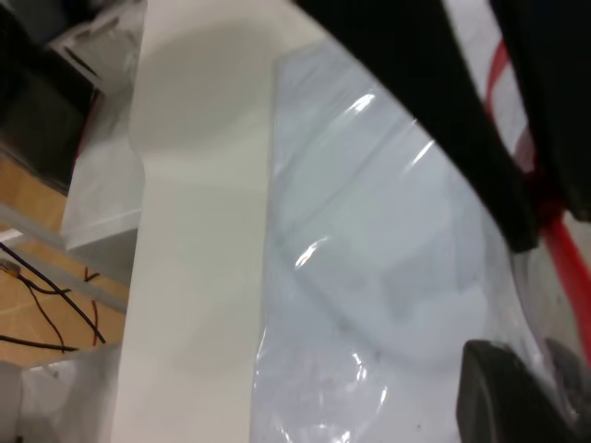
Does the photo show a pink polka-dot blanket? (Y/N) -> N.
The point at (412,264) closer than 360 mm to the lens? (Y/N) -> Y.
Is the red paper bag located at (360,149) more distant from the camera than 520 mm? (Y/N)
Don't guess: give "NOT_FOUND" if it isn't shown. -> NOT_FOUND
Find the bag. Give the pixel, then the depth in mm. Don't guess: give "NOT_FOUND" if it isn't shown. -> (388,259), 282 mm
